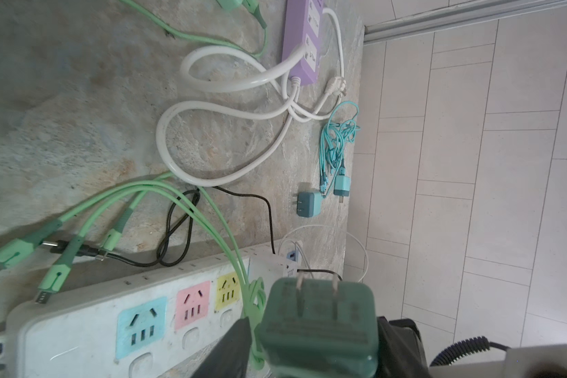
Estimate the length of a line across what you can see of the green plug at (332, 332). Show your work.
Physical size ≈ 4.2 cm
Edges: (255, 329), (378, 335)
Size in the image = √((378 - 255)² + (335 - 329)²) = 123 px
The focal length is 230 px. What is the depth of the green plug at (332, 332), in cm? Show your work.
Depth = focal length × physical size / size in the image = 230 × 4.2 / 123 = 7.9 cm
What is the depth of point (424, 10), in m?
0.577
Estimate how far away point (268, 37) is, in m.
0.305
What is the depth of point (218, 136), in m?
0.253
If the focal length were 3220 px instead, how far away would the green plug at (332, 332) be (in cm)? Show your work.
Depth = focal length × physical size / size in the image = 3220 × 4.2 / 123 = 110.0 cm
